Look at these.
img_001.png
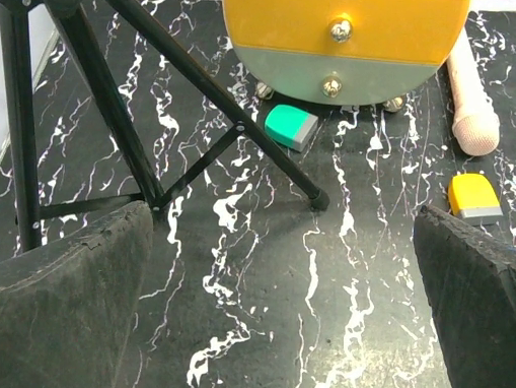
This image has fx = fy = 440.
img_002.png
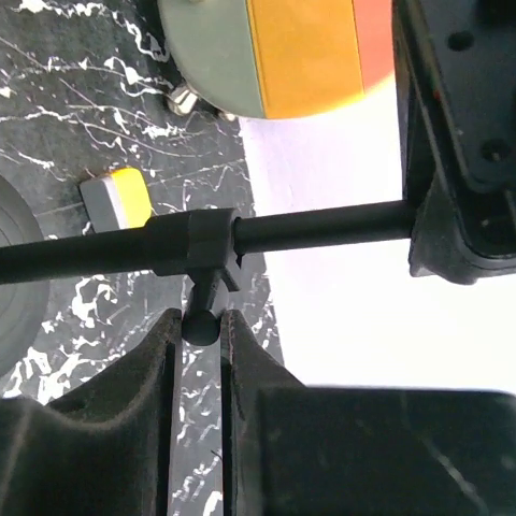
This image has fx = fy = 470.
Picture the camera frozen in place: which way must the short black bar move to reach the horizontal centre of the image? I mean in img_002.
left

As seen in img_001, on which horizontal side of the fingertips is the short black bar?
left

